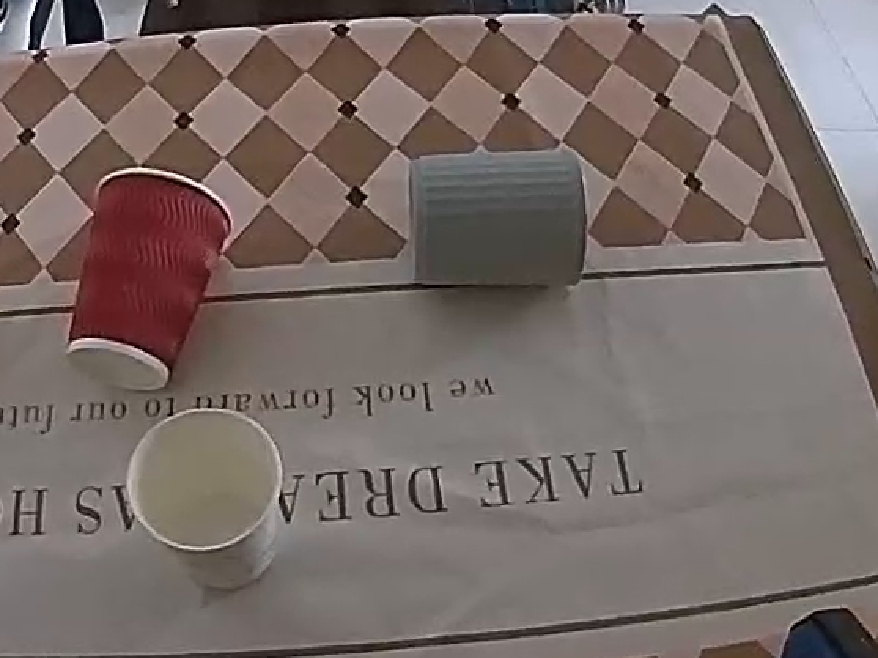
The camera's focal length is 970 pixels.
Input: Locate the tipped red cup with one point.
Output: (145, 279)
